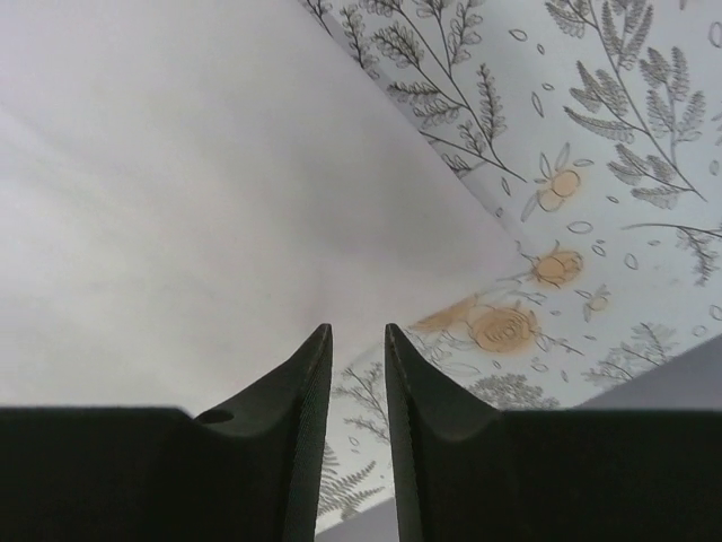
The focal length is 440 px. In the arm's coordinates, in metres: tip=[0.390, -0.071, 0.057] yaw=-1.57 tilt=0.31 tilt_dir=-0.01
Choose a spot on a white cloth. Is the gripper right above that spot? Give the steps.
White cloth: pixel (169, 203)
Spot straight below the gripper: (358, 262)
Offset right in the picture ≈ -0.075 m
Offset up in the picture ≈ 0.028 m
Picture right, in the arm's axes = (cos(yaw), sin(yaw)) = (cos(-1.57), sin(-1.57)) = (0.001, -1.000)
Picture up, in the arm's axes = (-sin(yaw), cos(yaw)) = (1.000, 0.001)
Move = offset right × picture right + offset up × picture up = -0.075 × (0.001, -1.000) + 0.028 × (1.000, 0.001) = (0.028, 0.075) m
Goal = tip + move = (0.390, -0.071) + (0.028, 0.075) = (0.418, 0.004) m
Distance to move = √(0.028² + 0.075²) = 0.080 m
Lined up (within 0.02 m)? 0.080 ≥ 0.02, so no
